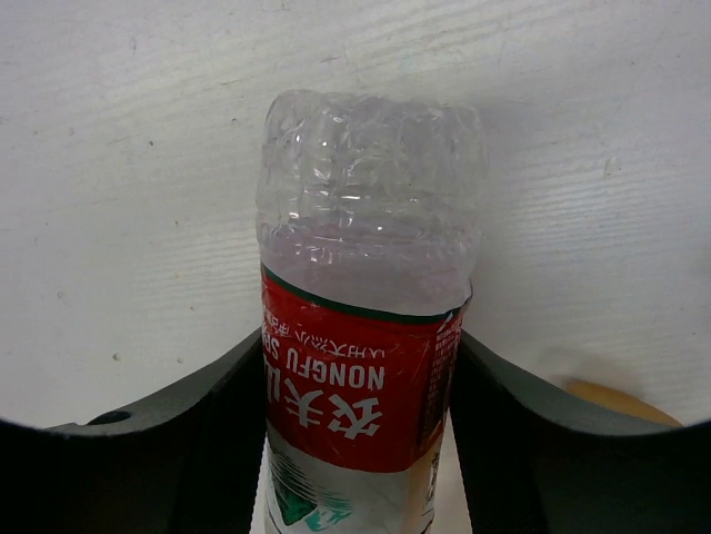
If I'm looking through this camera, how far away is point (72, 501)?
About 0.032 meters.

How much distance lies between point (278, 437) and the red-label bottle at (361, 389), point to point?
About 0.022 meters apart.

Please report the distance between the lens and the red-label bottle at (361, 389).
Its depth is about 0.099 meters.

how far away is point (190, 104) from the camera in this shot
Depth: 0.149 meters.

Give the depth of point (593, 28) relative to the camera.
Point (593, 28) sits about 0.122 meters away.

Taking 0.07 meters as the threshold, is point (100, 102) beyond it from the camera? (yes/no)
Yes

